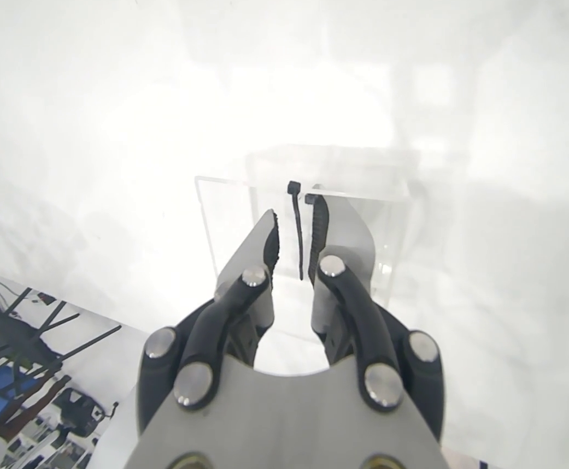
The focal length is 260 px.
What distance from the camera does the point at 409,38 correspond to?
0.089 metres

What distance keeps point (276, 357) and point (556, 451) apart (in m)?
0.216

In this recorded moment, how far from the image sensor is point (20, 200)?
270 millimetres

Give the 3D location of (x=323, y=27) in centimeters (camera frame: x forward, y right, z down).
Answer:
(9.7, 1.8, -8.8)

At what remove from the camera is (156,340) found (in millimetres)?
74

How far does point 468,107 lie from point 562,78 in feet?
0.096

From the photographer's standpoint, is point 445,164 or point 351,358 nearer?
point 351,358

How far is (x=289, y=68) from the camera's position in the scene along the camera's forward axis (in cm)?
11.1

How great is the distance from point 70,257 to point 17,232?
8.4 cm

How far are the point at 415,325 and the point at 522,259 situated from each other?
0.073 meters

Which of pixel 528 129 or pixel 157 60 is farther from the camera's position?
pixel 157 60

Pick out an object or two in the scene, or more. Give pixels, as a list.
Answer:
- black zip tie (298, 235)
- clear acrylic stand (225, 224)

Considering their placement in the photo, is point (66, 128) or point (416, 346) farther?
point (66, 128)

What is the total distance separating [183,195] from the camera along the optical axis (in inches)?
7.08

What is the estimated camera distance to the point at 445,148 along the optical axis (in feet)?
0.344

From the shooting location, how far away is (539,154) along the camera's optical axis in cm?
9.3

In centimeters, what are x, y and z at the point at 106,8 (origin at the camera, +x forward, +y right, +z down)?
(12.7, -9.4, -12.1)

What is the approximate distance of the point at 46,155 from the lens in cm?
21.5
